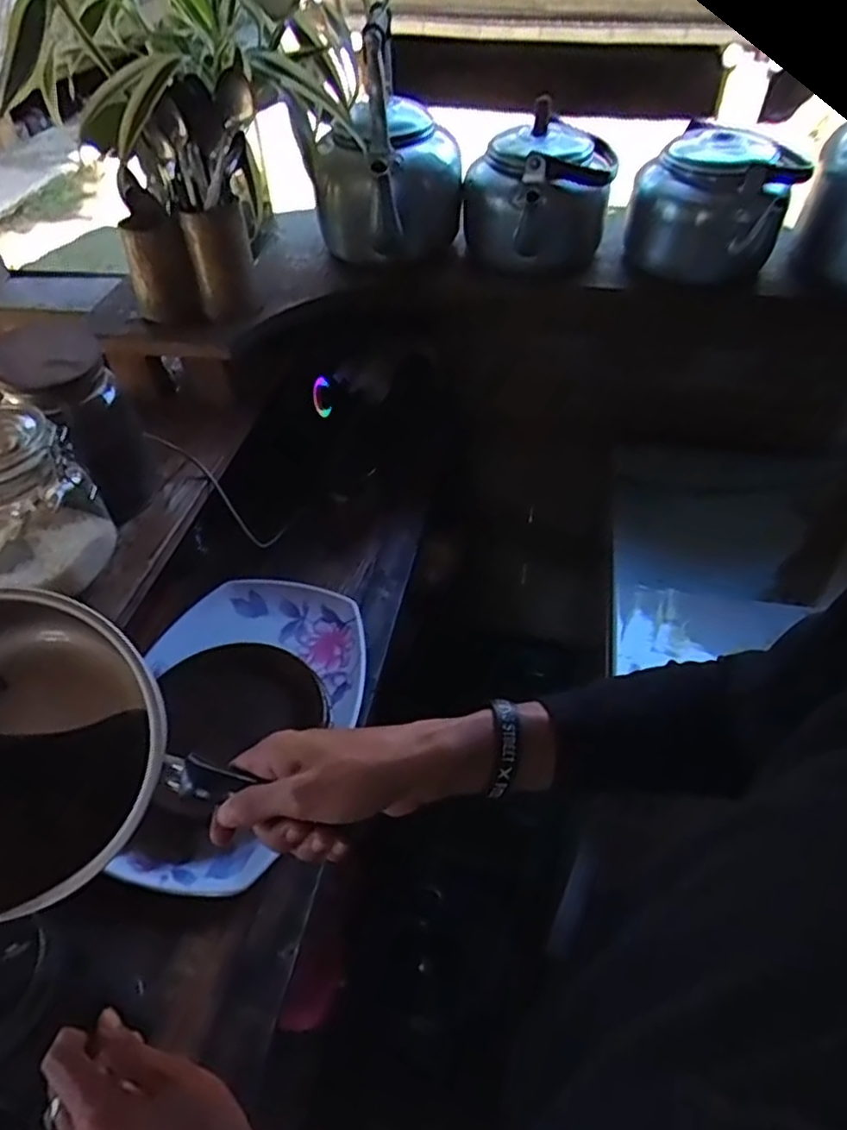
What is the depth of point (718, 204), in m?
0.717
